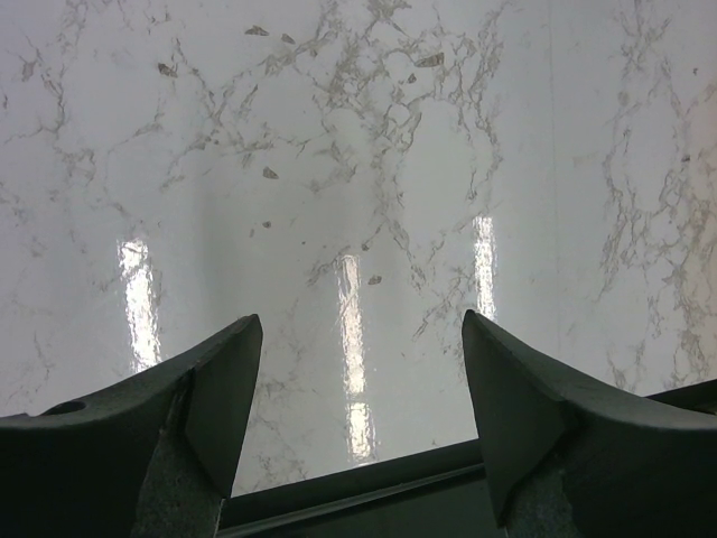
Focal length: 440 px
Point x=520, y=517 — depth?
Roughly 9.5 centimeters.
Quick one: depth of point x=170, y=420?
Roughly 8.0 centimeters.
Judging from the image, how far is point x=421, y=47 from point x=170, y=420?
Roughly 31.7 centimeters.
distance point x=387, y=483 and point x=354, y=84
Roughly 29.5 centimeters.
